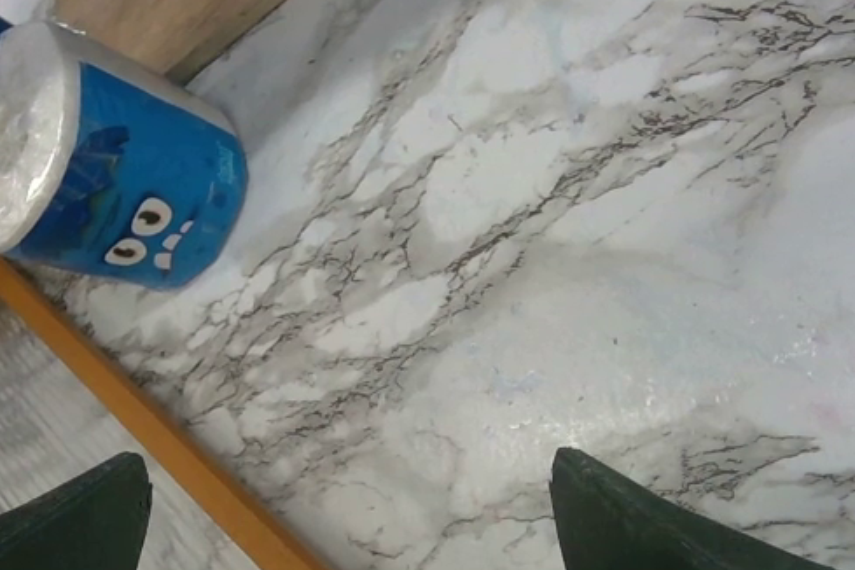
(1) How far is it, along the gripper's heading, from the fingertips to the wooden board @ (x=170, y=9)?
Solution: approx. 351 millimeters
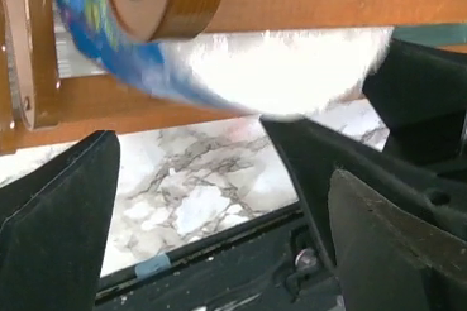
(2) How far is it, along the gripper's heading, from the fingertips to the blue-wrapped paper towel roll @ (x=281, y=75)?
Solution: approx. 16 millimeters
